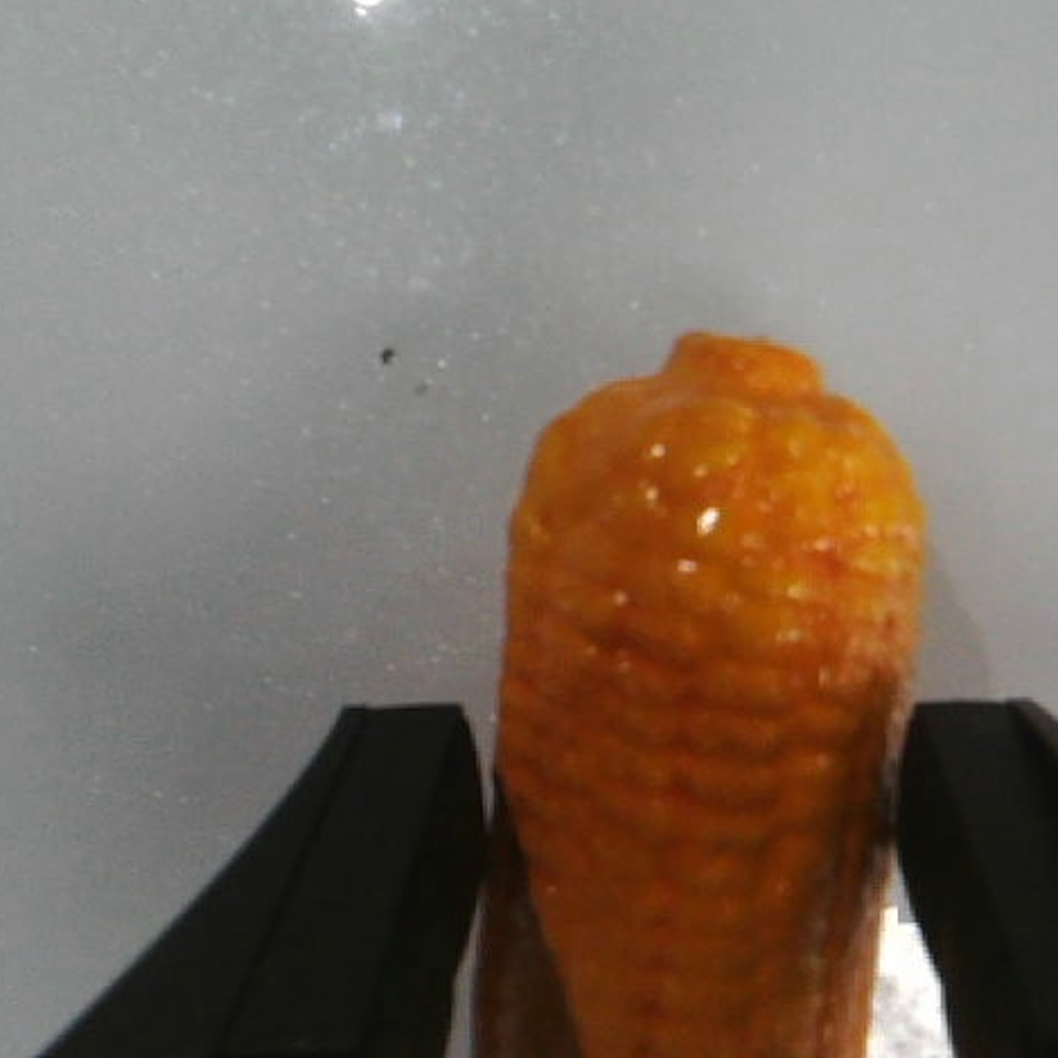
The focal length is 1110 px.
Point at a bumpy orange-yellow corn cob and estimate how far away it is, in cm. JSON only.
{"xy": [713, 578], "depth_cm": 9.8}
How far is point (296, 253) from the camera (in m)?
0.156
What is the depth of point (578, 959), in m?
0.107
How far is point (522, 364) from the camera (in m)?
0.154
